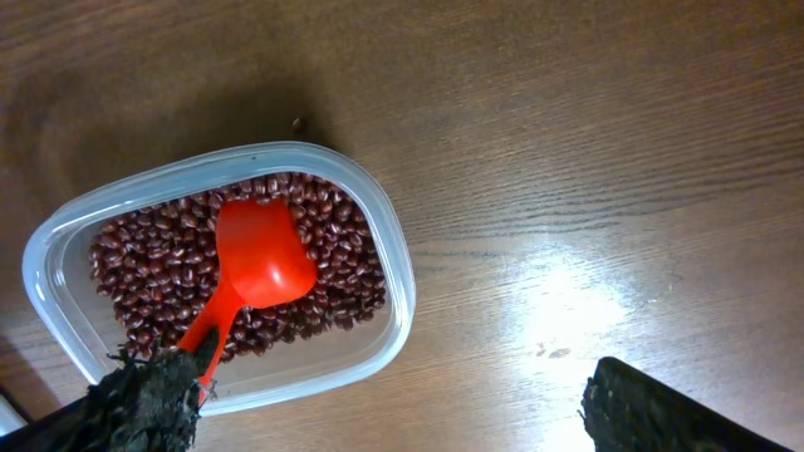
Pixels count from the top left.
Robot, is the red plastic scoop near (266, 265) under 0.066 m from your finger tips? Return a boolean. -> false
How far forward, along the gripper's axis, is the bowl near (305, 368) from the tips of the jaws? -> 85 mm
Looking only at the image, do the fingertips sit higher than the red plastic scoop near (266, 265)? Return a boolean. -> false
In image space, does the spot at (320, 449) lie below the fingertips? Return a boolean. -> true
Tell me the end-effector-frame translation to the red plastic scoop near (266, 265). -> 59 mm to the left, then 21 mm down, then 86 mm forward
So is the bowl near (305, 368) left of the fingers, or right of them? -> left
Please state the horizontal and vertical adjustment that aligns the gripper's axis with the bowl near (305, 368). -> 47 mm to the left, then 81 mm down
